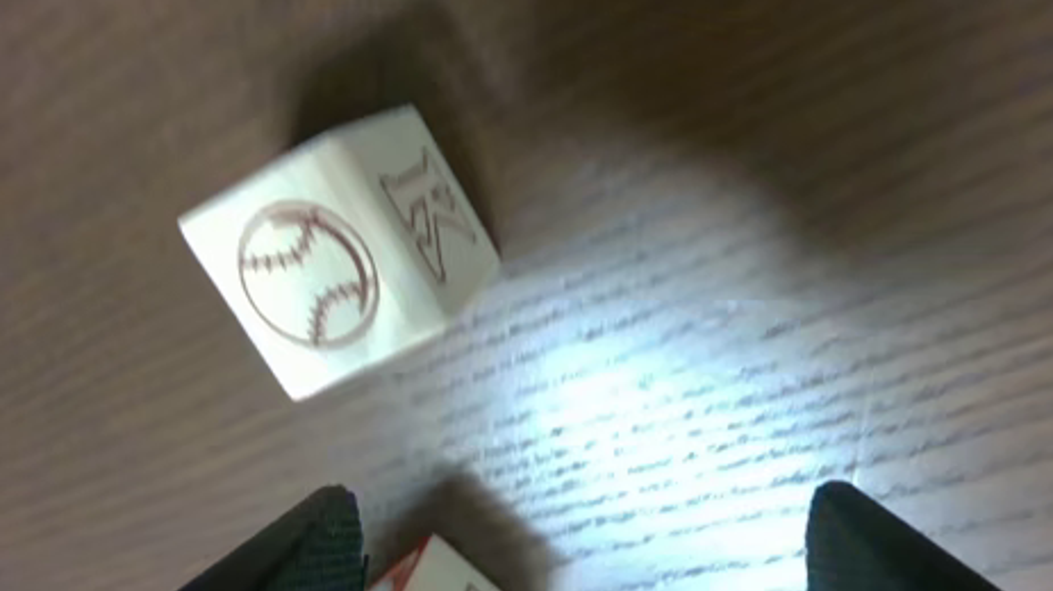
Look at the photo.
width of the cube at (342,242) (inches): 1.5
